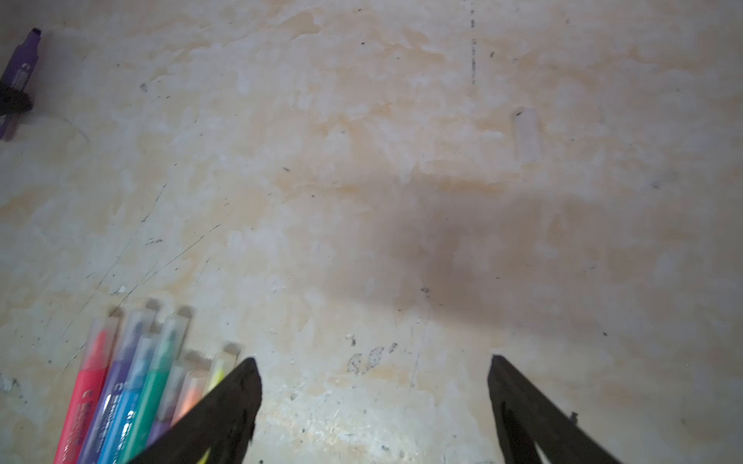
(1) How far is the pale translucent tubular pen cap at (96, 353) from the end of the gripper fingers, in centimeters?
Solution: about 24.8 cm
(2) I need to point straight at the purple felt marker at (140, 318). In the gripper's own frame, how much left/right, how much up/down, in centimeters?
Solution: left: 19.1 cm, then down: 6.7 cm
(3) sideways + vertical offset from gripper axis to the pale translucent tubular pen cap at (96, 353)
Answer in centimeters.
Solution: left: 22.0 cm, then down: 8.6 cm
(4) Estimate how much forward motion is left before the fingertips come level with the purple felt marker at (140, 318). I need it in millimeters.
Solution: about 94 mm
